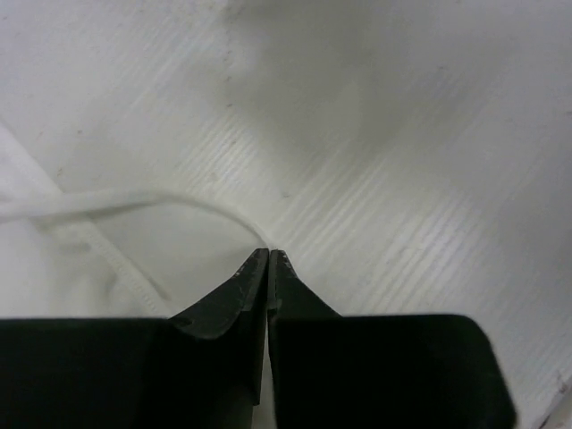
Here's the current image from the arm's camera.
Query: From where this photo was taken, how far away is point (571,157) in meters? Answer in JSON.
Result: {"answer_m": 0.155}
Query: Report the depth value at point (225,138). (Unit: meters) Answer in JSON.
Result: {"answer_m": 0.156}
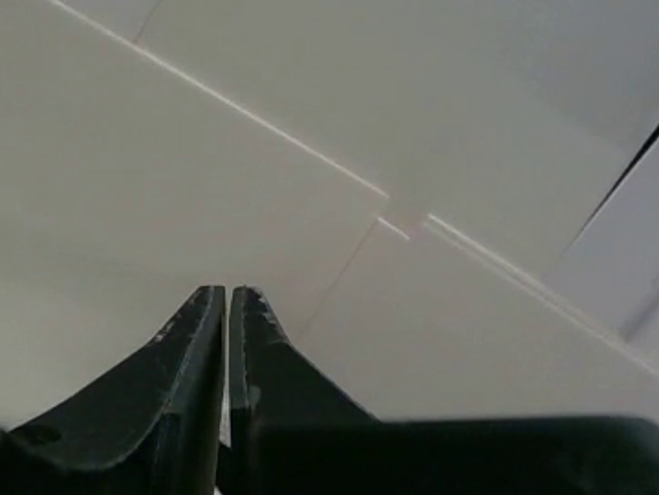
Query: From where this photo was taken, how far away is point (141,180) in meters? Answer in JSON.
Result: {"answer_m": 0.871}
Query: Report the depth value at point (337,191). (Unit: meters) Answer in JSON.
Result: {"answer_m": 1.104}
